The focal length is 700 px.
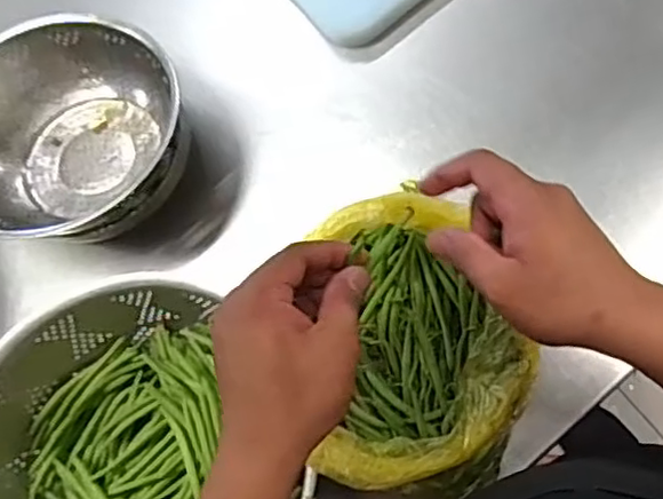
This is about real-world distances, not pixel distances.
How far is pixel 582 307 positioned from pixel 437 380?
0.189 metres

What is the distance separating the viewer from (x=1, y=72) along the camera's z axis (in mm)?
801

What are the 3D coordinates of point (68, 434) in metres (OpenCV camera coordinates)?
(-0.219, 0.167, 0.707)

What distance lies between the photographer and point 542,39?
706 mm

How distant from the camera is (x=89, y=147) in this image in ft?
2.684

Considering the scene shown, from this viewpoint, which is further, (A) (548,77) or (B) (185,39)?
(B) (185,39)

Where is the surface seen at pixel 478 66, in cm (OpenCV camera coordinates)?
(15.5, -18.8, 71.6)

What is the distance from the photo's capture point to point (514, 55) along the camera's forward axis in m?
0.707

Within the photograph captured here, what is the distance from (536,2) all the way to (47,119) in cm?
51.7

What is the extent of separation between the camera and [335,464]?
20.80 inches

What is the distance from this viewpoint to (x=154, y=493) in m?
0.666

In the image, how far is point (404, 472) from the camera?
50.3 centimetres

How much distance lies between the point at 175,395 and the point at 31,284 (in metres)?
0.228

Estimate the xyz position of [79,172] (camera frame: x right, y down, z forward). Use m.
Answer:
(-0.235, -0.075, 0.807)

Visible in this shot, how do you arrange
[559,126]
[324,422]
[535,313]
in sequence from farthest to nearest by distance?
[559,126] → [324,422] → [535,313]

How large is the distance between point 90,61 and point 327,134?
24.3cm

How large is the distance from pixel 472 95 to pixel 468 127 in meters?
0.036

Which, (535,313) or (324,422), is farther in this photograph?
(324,422)

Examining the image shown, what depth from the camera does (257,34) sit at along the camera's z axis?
0.812 m

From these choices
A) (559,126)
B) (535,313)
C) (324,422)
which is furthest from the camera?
(559,126)

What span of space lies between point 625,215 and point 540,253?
31.1 centimetres

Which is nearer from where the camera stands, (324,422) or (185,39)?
(324,422)

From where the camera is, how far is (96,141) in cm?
81.9
